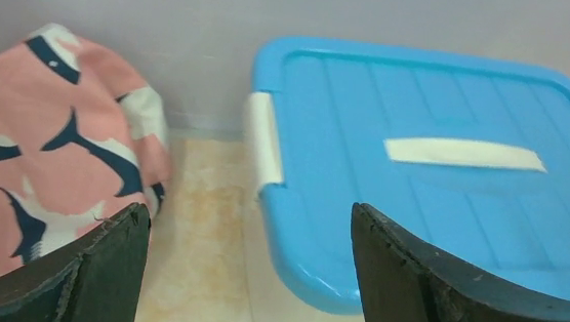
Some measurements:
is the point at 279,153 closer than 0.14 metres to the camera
no

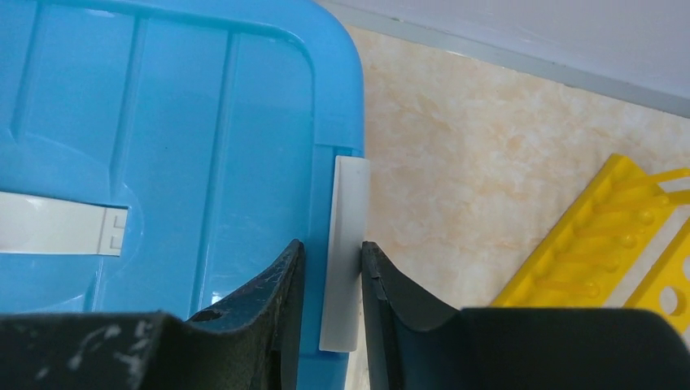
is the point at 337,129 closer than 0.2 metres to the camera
yes

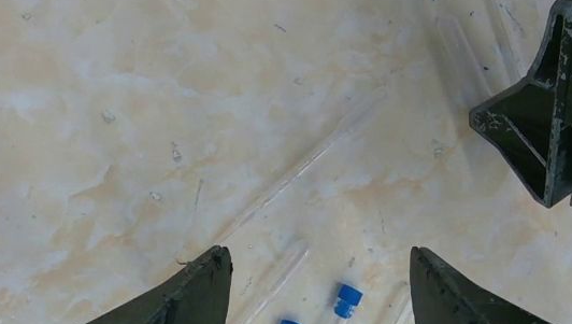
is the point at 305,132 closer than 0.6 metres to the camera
yes

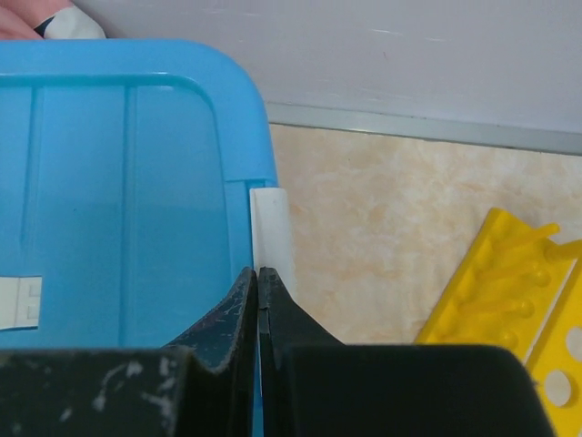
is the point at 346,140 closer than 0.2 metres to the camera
no

